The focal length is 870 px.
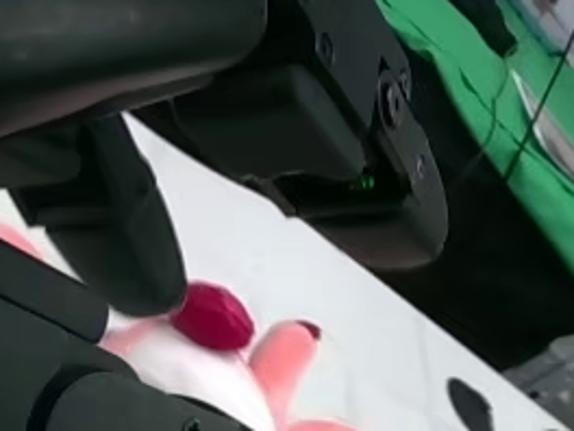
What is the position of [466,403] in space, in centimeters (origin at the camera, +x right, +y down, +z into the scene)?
(14.4, 15.2, 68.7)

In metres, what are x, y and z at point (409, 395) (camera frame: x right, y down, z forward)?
(0.090, 0.132, 0.628)

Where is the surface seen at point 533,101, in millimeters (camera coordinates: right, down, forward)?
(326, -150, 1154)

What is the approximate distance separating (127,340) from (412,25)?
65.6cm

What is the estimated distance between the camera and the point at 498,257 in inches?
39.38

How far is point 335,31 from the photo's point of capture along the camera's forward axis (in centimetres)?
13.0

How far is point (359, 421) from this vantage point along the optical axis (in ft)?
1.82

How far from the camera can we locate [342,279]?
2.173 ft

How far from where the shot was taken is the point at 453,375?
70.7 centimetres

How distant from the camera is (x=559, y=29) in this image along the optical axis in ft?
5.71

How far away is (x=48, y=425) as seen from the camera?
11.1cm

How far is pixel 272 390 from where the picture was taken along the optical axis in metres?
0.34

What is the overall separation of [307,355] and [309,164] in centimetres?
23.8

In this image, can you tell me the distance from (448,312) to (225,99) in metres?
0.93

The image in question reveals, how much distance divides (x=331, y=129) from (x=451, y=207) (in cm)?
85.3

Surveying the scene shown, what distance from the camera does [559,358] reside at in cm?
108.7
